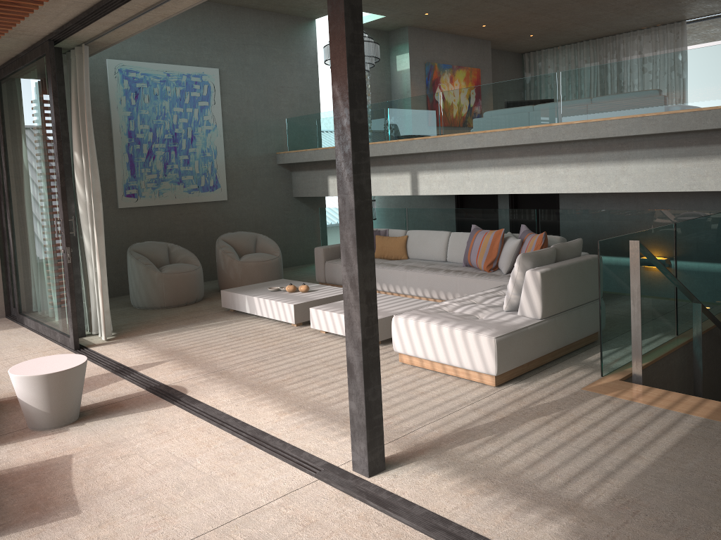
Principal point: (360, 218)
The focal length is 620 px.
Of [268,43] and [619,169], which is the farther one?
[268,43]

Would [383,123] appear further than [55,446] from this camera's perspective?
Yes

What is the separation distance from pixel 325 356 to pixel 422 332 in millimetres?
1000

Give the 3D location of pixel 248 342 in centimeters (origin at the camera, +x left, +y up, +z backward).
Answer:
(105, -118, -586)

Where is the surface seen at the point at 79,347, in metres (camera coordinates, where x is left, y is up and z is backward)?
(2.68, -1.24, -5.93)

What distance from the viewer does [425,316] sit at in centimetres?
481

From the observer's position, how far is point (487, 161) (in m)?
7.70

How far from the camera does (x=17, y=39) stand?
5816 mm

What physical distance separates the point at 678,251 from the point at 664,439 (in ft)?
7.89

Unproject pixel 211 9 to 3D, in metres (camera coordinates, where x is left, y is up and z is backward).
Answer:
(2.30, 3.22, -9.60)

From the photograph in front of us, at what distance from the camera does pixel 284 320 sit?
6439mm

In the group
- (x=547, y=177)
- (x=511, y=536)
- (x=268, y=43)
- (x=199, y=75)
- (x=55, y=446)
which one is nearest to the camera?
(x=511, y=536)

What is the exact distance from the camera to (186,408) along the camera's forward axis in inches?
167

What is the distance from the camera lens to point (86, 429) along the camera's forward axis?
401 cm

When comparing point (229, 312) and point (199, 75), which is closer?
point (229, 312)

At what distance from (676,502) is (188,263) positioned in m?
6.59

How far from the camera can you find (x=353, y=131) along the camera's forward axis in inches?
119

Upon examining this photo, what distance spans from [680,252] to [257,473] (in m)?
4.05

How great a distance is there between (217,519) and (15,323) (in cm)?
568

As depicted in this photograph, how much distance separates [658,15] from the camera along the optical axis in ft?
39.6

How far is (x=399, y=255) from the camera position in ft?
26.7

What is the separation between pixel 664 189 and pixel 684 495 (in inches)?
158

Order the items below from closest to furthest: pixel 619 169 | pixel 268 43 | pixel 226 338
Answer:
1. pixel 226 338
2. pixel 619 169
3. pixel 268 43
